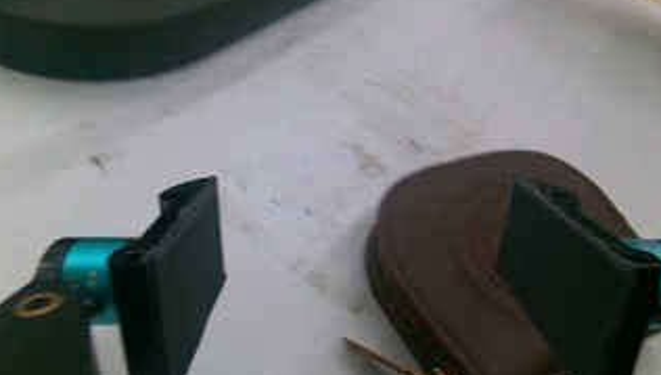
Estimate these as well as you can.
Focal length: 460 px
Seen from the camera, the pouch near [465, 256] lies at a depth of 6.0 inches.
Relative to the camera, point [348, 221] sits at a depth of 7.4 inches.
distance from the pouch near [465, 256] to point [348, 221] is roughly 2.1 inches
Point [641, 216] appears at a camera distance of 9.0 inches.
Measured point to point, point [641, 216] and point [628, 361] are 7.5 inches apart.
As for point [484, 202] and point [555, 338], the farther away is point [484, 202].
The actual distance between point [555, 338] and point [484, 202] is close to 3.6 inches.
